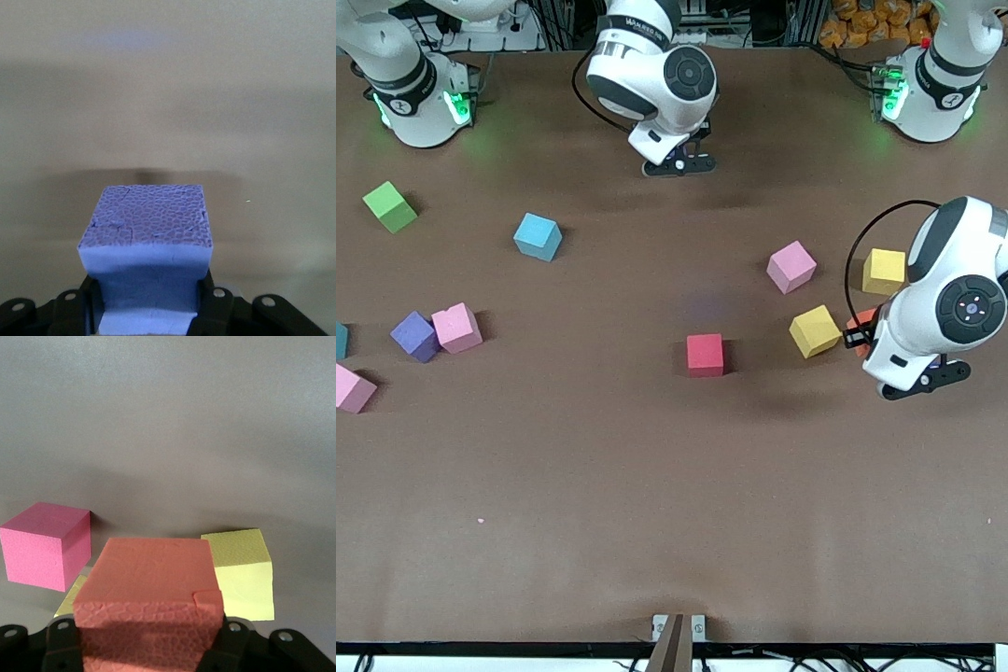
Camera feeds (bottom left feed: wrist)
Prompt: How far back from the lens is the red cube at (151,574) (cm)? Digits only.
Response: 12.3

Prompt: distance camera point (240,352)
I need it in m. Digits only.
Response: 0.214

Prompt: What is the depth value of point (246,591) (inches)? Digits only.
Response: 9.1

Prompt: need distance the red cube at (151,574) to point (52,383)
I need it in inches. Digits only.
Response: 8.1

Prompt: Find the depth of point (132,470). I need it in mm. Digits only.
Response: 264

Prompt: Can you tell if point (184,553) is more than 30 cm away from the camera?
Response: no

